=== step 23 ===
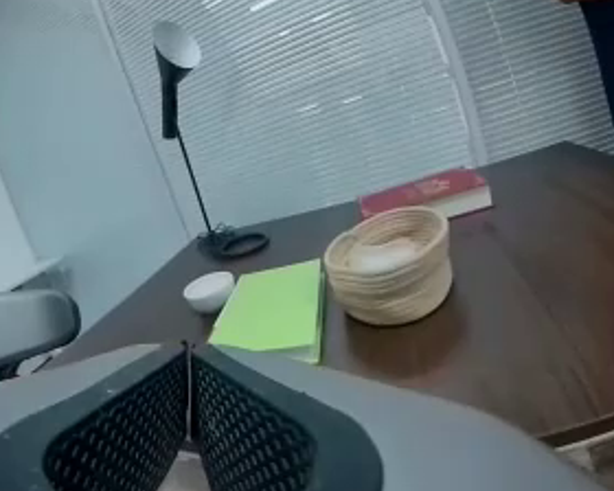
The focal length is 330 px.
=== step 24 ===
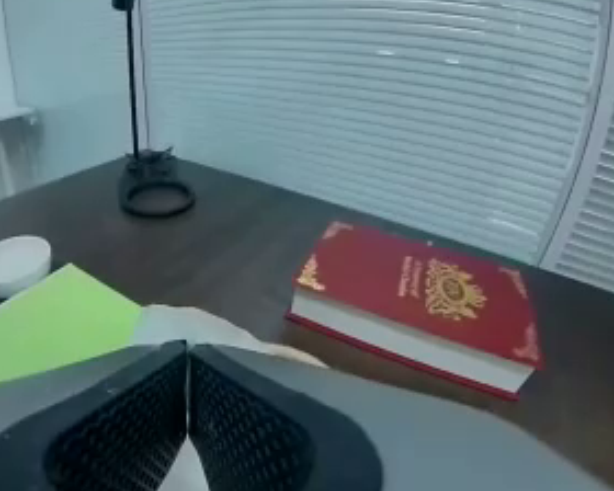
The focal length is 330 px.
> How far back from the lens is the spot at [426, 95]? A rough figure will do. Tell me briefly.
59 cm from the camera.
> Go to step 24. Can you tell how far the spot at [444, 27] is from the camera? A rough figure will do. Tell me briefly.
Its depth is about 52 cm.
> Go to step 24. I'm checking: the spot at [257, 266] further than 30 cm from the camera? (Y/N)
Y
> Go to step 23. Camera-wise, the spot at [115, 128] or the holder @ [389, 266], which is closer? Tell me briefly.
That would be the holder @ [389, 266].
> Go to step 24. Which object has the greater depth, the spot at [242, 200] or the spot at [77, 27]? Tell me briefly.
The spot at [77, 27] is the farther one.
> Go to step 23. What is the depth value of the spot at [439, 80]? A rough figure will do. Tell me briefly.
The spot at [439, 80] sits about 93 cm away.
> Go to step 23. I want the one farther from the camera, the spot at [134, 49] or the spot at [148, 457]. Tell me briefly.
It would be the spot at [134, 49].
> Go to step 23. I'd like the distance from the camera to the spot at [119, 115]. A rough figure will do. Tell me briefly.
Maybe 107 cm.
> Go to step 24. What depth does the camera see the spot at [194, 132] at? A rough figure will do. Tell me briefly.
I'd estimate 81 cm.
